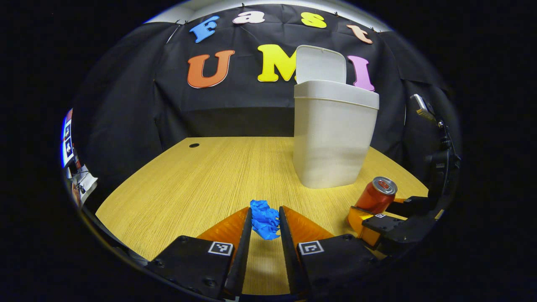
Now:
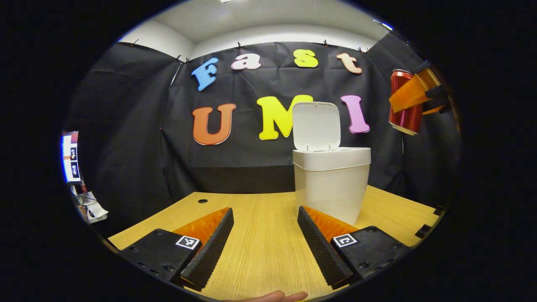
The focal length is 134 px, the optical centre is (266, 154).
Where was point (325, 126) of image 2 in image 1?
[329, 70]
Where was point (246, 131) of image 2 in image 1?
[244, 74]
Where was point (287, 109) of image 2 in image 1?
[289, 56]
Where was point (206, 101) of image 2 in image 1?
[203, 50]
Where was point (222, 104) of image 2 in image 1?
[220, 51]
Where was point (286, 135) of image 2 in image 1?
[287, 78]
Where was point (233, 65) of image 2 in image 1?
[235, 20]
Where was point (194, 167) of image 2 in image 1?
[187, 112]
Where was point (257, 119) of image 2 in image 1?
[257, 62]
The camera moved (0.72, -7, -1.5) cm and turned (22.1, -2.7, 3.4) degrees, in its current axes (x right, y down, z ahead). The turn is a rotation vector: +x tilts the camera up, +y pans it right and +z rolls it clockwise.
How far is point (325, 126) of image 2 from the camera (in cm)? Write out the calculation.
In image 1: (329, 70)
Lens distortion: too large to triangulate
Estimated depth ≈ 42.3 cm
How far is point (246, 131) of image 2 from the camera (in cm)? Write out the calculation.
In image 1: (244, 74)
Lens distortion: too large to triangulate
Estimated depth ≈ 72.6 cm
